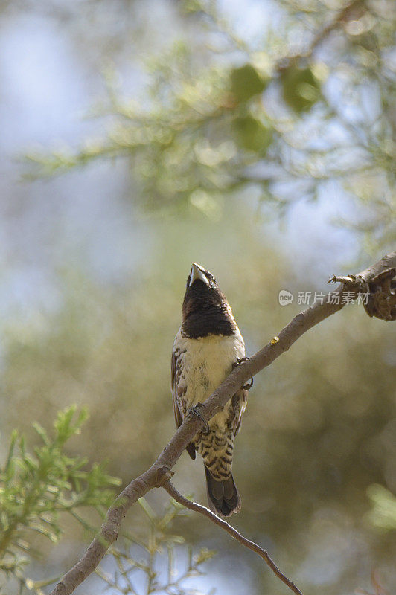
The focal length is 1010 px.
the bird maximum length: 0.090 m.
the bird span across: 0.026 m.
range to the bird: 0.349 m.
